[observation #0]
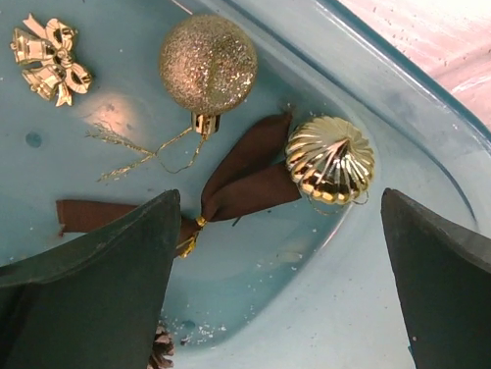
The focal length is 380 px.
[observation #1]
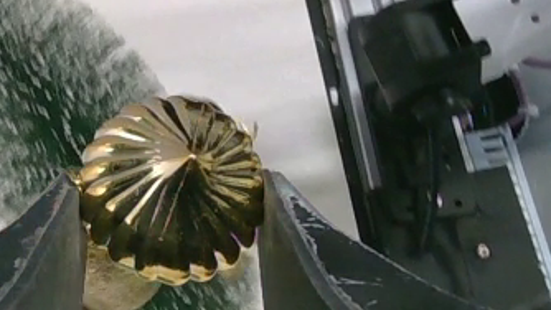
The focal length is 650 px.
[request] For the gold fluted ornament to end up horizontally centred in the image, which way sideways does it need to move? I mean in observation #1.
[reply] right
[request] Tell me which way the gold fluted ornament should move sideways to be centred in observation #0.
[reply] left
